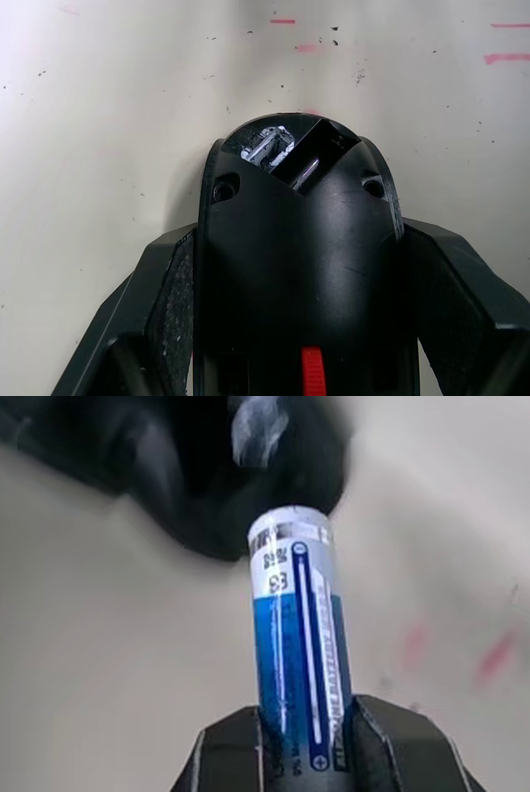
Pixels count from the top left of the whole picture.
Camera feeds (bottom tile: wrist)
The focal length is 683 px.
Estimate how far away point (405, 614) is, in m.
0.167
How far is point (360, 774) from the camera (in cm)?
8.7
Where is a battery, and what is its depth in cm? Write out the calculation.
Position in the image: (301, 662)
Endpoints: (255, 667), (346, 663)
Apparent size = √((346 − 255)² + (667 − 663)²) = 91 px
Actual size ≈ 1.3 cm
Distance = focal length × actual size / apparent size = 683 × 1.3 / 91 = 9.8 cm
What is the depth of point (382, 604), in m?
0.168
